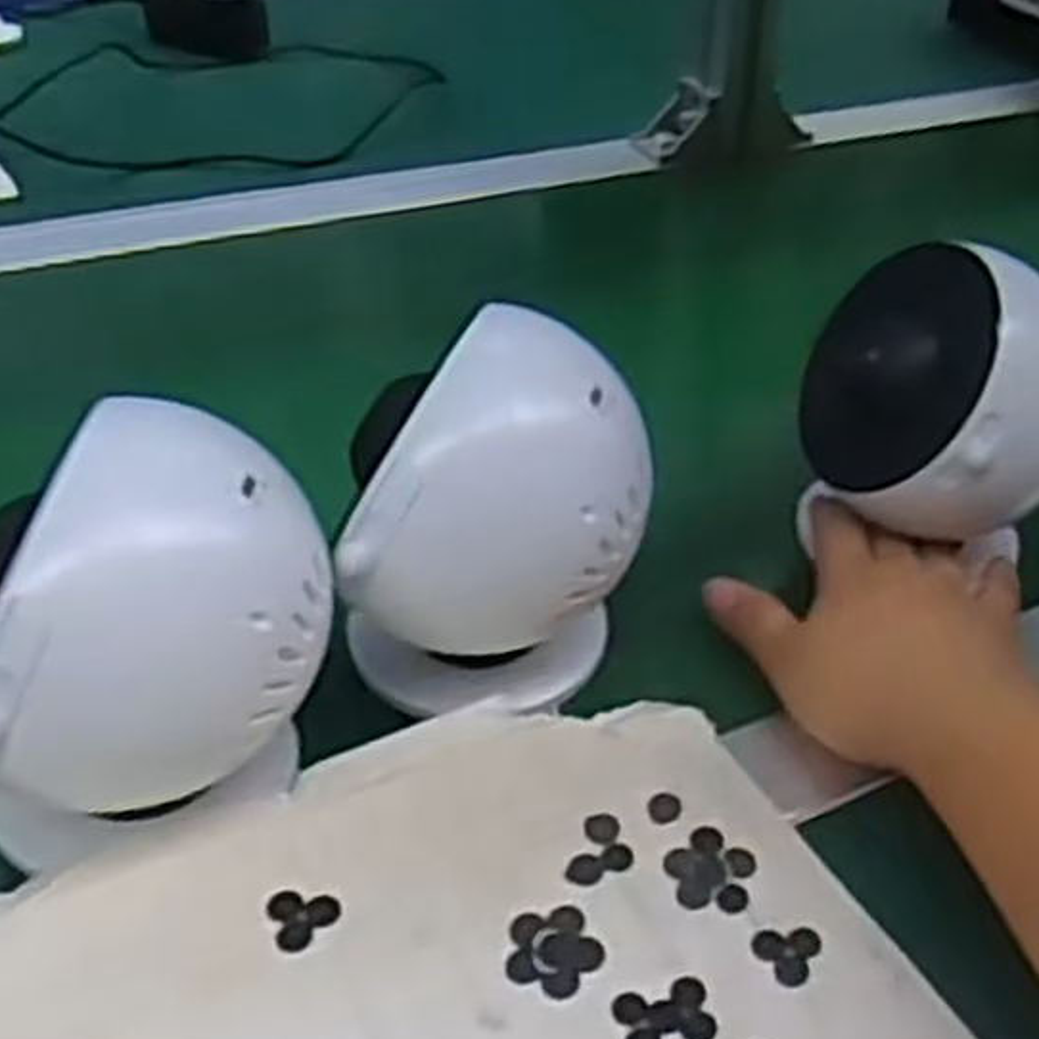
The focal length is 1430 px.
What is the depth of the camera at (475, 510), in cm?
44.5
